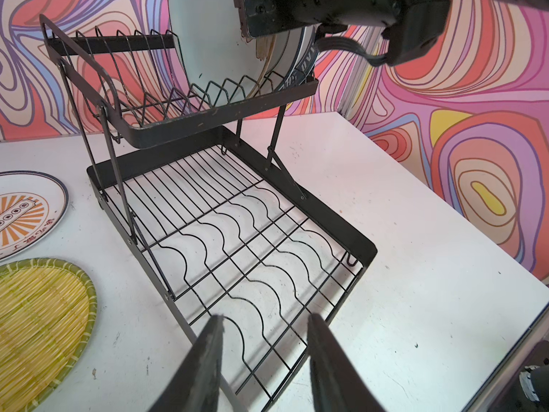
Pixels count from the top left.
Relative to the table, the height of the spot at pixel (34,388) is 1.6 cm.
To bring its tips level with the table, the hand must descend 25.8 cm.
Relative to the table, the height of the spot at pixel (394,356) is 0.0 cm.
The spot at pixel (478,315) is 0.0 cm above the table.
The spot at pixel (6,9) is 20.5 cm above the table.
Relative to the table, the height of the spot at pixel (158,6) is 23.3 cm.
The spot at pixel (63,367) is 2.3 cm above the table.
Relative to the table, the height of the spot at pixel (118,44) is 23.7 cm.
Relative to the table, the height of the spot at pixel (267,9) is 32.6 cm.
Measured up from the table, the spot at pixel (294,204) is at 2.7 cm.
